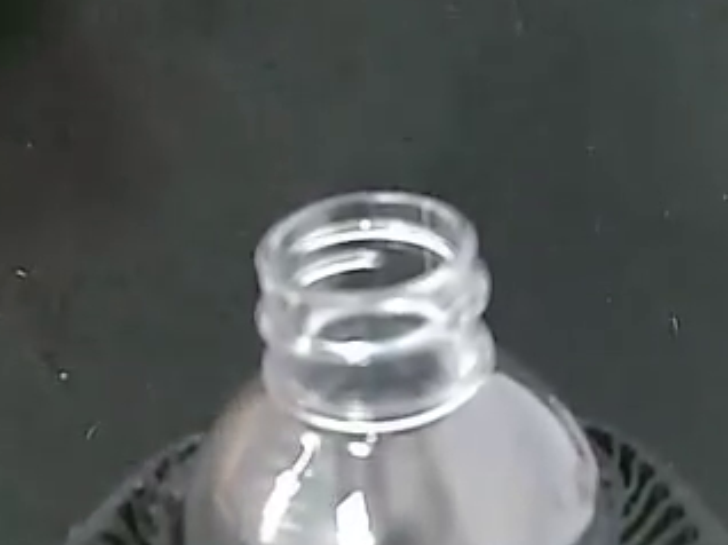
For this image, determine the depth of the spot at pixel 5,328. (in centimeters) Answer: 20.7 centimeters
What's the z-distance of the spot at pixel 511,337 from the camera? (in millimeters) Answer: 228 millimeters
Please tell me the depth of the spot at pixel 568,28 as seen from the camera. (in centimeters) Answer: 24.3 centimeters
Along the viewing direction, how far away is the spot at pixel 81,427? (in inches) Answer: 8.1 inches
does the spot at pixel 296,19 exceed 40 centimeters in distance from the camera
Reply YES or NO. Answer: NO
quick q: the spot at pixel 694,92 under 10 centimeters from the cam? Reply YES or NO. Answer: NO
